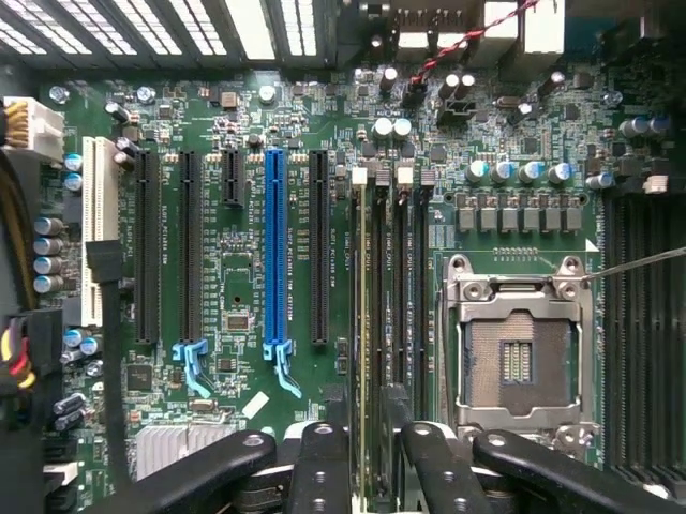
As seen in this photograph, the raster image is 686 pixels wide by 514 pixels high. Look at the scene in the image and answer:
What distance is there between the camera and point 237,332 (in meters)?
0.207

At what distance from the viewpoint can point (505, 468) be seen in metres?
0.091

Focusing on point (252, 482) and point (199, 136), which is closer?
point (252, 482)

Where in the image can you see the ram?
(364, 301)

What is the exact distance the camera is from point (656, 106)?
212mm

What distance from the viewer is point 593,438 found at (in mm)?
207

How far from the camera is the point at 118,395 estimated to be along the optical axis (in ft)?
0.652

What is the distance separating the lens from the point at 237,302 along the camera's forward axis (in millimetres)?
207

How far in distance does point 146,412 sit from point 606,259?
24.0 cm

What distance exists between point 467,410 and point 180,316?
0.144m

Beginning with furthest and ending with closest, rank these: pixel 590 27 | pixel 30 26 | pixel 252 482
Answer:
pixel 590 27 > pixel 30 26 > pixel 252 482

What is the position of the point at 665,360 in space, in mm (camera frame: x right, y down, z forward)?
(162, 49, 209)

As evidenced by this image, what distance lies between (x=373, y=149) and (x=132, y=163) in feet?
0.381

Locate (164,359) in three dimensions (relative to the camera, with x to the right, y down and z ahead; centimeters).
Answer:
(-8.7, 4.8, 20.6)

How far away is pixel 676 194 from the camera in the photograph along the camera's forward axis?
0.641 feet

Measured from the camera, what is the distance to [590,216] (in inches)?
8.28

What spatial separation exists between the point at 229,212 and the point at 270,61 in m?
0.076

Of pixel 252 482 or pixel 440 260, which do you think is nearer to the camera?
pixel 252 482

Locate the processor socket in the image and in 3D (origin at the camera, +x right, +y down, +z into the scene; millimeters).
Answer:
(517, 359), at (86, 48, 207)
